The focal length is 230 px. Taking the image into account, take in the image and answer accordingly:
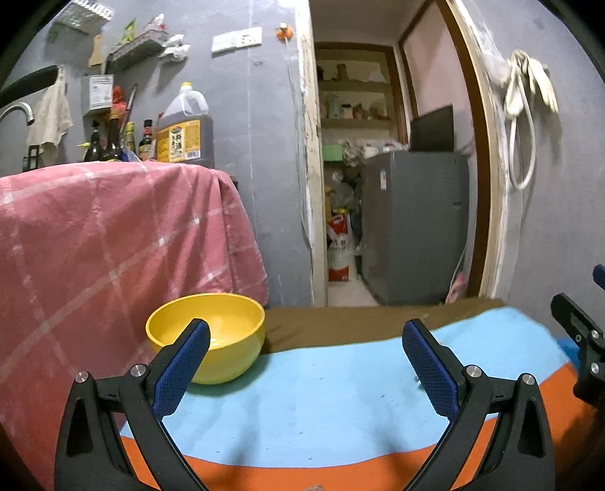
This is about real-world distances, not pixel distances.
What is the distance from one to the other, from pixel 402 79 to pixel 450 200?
1347 millimetres

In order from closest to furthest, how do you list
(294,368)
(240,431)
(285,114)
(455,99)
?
(240,431) < (294,368) < (285,114) < (455,99)

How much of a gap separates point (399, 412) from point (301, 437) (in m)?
0.091

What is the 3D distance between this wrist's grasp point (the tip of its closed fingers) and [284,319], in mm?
212

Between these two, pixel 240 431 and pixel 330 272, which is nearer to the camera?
pixel 240 431

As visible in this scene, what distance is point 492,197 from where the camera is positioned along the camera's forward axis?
660 millimetres

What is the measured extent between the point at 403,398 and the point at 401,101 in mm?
2143

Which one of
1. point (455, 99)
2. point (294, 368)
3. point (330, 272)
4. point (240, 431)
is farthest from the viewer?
point (330, 272)

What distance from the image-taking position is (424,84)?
1193 millimetres

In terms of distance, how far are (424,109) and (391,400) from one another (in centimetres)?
186.5

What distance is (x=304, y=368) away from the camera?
9.26 inches

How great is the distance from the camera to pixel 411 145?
4.437 ft

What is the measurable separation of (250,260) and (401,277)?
84.9 centimetres

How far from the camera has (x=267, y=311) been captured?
14.23 inches

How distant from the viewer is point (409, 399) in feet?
0.576

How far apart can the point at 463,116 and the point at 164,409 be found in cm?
149.3

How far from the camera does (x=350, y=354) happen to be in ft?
0.815

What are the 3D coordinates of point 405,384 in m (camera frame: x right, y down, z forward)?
(0.104, 0.133, 0.195)

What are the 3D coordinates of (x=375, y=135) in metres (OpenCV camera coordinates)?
(0.631, -1.049, 1.783)

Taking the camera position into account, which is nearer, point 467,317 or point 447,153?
point 467,317

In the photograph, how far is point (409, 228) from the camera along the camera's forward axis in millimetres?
1046

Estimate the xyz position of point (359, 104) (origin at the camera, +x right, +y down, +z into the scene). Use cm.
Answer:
(48.4, -131.9, 169.5)

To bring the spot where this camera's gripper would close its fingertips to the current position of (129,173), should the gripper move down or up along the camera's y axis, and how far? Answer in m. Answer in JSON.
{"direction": "up", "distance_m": 0.132}

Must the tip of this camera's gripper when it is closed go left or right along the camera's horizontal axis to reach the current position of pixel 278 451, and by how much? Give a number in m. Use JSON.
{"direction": "left", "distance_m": 0.020}

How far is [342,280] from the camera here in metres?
1.654

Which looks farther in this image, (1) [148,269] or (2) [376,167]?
(2) [376,167]

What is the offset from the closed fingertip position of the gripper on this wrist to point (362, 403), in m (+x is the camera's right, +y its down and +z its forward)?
(0.055, 0.106, 0.051)
